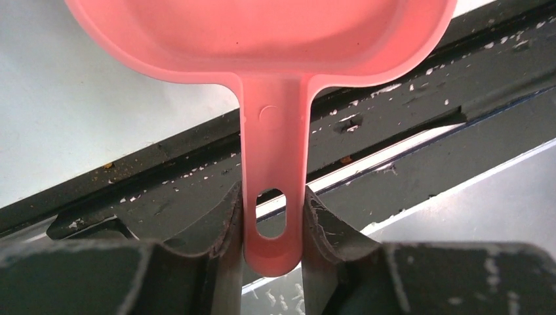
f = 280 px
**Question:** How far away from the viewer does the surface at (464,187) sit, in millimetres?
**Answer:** approx. 268 mm

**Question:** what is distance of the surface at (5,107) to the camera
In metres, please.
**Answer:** approx. 0.149 m

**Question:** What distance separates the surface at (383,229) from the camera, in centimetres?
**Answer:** approx. 26.1 cm

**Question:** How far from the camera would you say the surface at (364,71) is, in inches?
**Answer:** approx. 4.2 in

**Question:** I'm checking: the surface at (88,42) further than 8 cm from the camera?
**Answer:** yes

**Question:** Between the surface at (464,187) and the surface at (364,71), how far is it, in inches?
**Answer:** approx. 8.9 in

